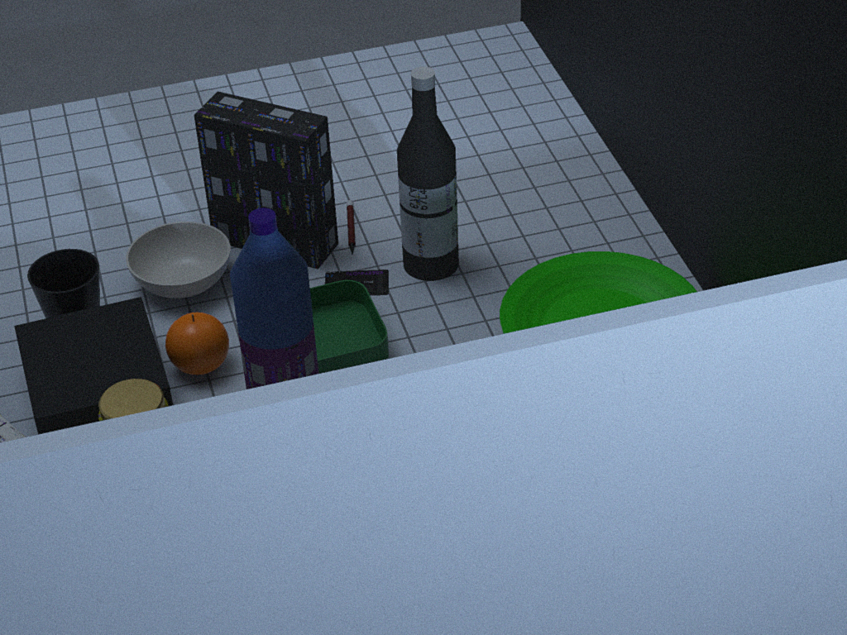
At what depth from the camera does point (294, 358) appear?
1896 millimetres

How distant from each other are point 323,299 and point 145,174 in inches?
16.64

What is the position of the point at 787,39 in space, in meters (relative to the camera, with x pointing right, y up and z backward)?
(0.391, 0.299, -1.771)

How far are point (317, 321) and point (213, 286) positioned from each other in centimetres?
16.6

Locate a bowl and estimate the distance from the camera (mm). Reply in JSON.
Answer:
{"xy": [179, 259], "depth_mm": 2255}

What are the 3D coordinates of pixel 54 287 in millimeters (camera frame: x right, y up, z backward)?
(-483, 39, -2158)

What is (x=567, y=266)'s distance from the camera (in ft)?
7.201

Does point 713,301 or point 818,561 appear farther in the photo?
point 818,561

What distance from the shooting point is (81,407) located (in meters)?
1.942

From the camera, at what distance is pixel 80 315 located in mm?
2072

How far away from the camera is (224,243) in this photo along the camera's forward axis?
2.223 metres

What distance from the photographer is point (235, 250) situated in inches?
89.66

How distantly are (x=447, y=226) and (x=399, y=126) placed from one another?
383 millimetres

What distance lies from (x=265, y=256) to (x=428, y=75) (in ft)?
1.207

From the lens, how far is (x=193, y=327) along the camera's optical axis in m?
2.042

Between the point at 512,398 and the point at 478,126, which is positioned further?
the point at 478,126

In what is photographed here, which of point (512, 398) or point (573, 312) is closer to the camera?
point (512, 398)

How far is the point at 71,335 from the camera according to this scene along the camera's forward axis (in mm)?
2043
